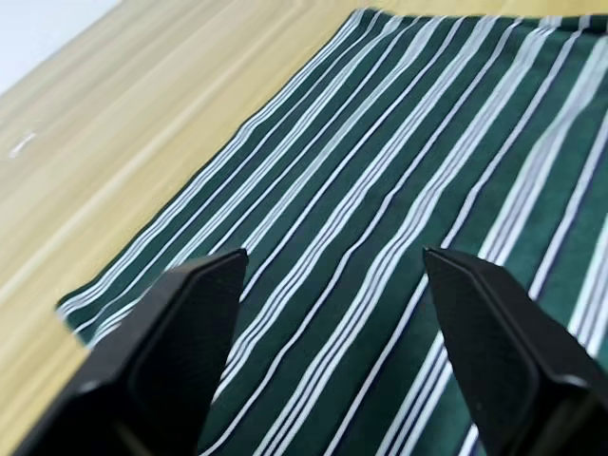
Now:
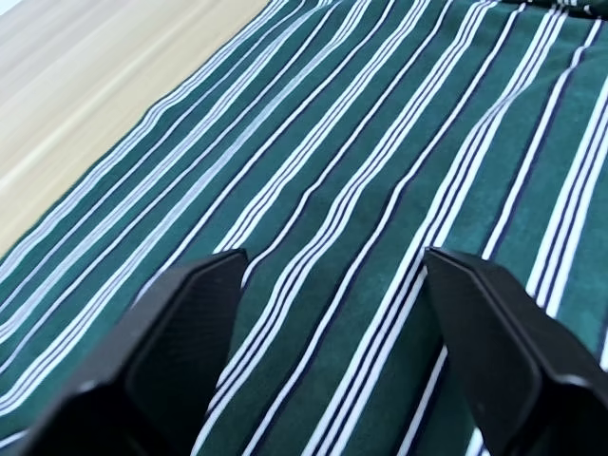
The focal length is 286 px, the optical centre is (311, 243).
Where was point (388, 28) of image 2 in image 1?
[451, 53]
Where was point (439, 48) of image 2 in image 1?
[501, 71]
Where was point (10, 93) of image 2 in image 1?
[98, 107]
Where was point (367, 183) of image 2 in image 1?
[444, 187]
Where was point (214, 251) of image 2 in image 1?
[308, 243]
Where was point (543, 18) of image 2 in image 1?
[596, 45]
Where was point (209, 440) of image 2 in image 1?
[327, 390]
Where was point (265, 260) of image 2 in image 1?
[356, 251]
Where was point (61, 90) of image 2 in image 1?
[147, 106]
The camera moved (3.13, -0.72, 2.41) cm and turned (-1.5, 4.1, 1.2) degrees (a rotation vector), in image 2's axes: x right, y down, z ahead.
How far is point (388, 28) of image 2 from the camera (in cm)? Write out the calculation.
Match in image 1: (451, 53)
Lens distortion: small
With the camera's turn undone = (451, 53) rotated by (1.5, -4.1, -1.2) degrees = (425, 46)
Disparity in x = 425 - 388 = 37 px
Pixels from centre = 425 - 311 = 114 px
Depth = (focal length * move right - pixels from centre * move ahead) / disparity = (286 * 3.13 - 114 * 2.41) / 37 = (895.18 - 274.74) / 37 = 620.44 / 37 = 16.8 cm
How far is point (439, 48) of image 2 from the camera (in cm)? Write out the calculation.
Match in image 1: (501, 71)
Lens distortion: small
With the camera's turn undone = (501, 71) rotated by (1.5, -4.1, -1.2) degrees = (472, 65)
Disparity in x = 472 - 439 = 33 px
Pixels from centre = 472 - 311 = 161 px
Depth = (focal length * move right - pixels from centre * move ahead) / disparity = (286 * 3.13 - 161 * 2.41) / 33 = (895.18 - 388.01) / 33 = 507.17 / 33 = 15.4 cm
